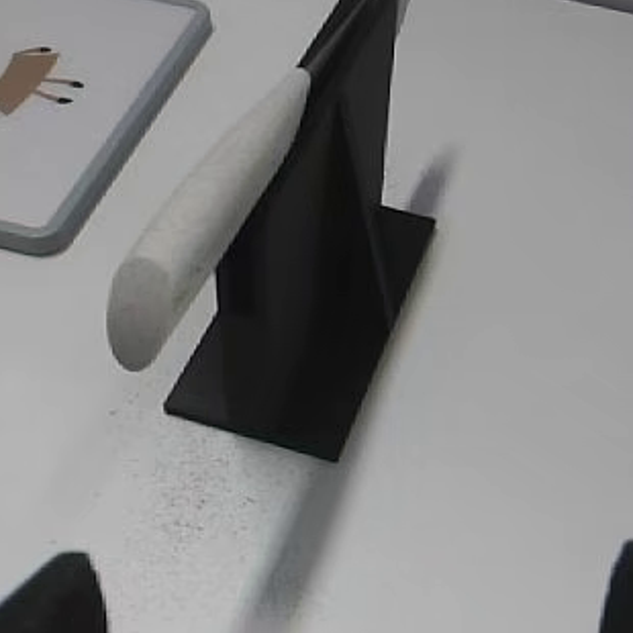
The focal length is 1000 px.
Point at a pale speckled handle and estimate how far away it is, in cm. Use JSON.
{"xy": [192, 231], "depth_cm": 27.9}
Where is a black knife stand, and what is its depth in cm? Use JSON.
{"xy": [319, 264], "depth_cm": 40.5}
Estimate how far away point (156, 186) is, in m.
0.51
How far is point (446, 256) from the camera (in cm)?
49.0
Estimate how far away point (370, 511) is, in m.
0.40
